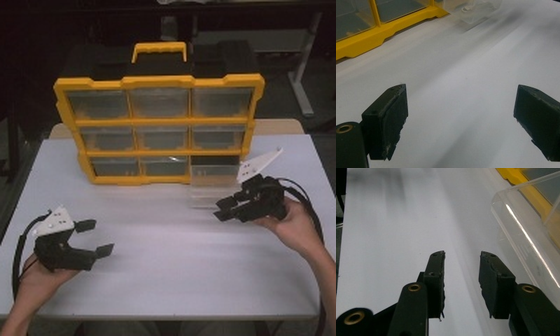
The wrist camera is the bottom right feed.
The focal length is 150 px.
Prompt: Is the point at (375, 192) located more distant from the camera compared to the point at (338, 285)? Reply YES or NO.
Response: YES

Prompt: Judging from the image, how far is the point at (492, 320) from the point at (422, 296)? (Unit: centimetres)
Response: approx 14.0 centimeters

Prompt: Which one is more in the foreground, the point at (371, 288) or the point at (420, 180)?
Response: That's the point at (371, 288).

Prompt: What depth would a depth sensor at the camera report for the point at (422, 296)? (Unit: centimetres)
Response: I'd say 6.5 centimeters.

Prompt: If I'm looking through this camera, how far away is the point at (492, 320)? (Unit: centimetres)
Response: Looks like 17.5 centimeters.

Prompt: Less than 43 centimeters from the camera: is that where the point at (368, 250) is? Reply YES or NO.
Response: YES

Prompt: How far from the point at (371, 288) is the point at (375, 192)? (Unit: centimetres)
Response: ~21.3 centimeters

